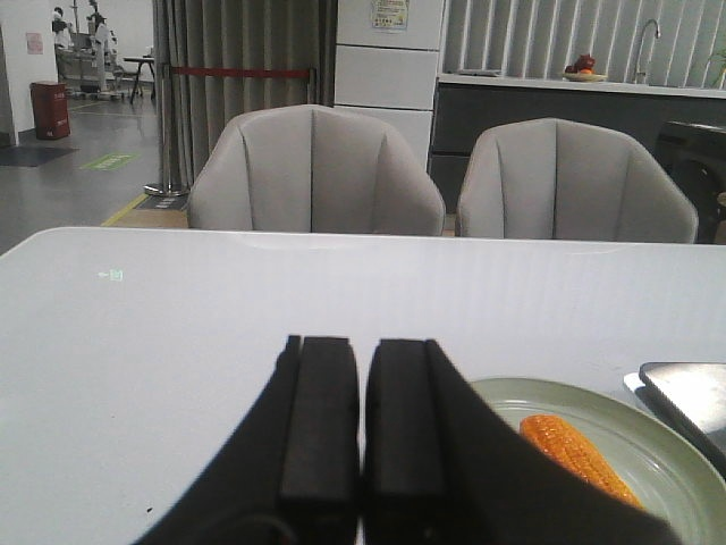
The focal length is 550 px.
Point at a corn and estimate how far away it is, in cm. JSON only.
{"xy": [572, 453], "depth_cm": 34.5}
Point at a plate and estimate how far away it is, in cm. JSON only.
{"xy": [668, 466], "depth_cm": 38.2}
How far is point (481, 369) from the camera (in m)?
0.521
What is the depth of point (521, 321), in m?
0.623
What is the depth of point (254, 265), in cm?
74.1
